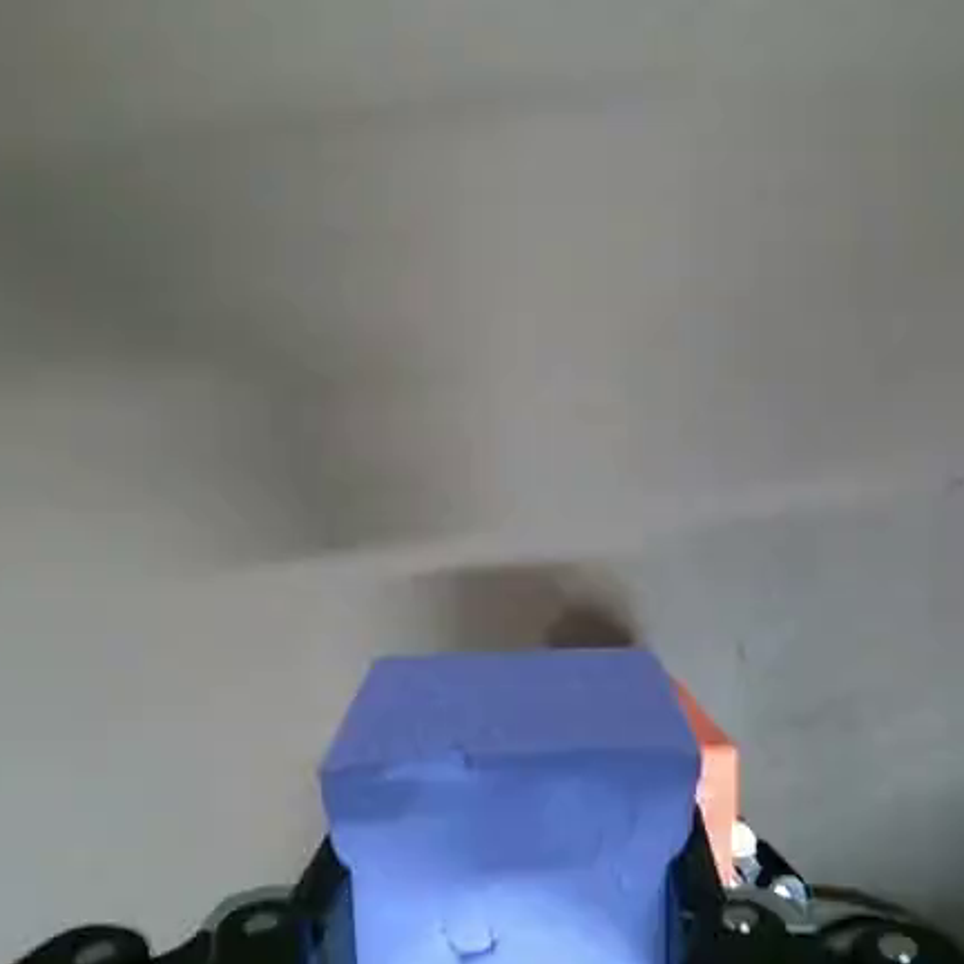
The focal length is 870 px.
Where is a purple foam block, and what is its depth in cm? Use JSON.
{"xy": [509, 793], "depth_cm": 12.9}
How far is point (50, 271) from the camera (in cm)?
26.7
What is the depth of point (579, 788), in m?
0.129
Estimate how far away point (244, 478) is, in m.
0.286
